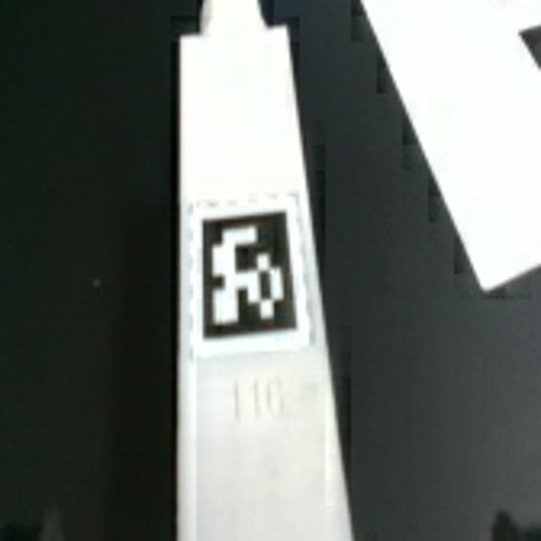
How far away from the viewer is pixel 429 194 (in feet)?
0.543

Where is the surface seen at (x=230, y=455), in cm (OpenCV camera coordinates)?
(-0.8, 2.0, 9.5)

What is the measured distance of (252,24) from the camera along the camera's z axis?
0.159 meters

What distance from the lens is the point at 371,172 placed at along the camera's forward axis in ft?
0.557

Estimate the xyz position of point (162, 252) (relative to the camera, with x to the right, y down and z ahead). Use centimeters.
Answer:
(-3.3, -0.3, 15.6)

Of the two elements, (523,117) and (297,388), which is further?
(523,117)

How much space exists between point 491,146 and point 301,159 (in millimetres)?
82

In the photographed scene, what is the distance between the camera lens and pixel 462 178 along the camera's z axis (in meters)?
0.168

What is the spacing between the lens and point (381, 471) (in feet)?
0.419

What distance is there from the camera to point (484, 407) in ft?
0.443

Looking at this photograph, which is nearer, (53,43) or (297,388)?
(297,388)

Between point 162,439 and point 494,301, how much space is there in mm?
96

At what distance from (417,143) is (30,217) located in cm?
12.8

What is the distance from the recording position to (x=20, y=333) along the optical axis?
0.472 feet

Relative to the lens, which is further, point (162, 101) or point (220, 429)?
point (162, 101)

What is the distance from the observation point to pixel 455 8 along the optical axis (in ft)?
0.676

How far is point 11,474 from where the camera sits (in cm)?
12.7

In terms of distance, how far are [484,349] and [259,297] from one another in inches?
2.74

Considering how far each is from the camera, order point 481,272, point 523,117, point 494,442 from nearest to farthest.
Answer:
point 494,442, point 481,272, point 523,117

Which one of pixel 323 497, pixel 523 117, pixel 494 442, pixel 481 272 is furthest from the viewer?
pixel 523 117

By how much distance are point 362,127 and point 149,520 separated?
0.341ft

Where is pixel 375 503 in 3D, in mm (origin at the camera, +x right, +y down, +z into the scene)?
(26, 32, 124)

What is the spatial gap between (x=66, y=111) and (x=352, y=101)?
0.103 metres
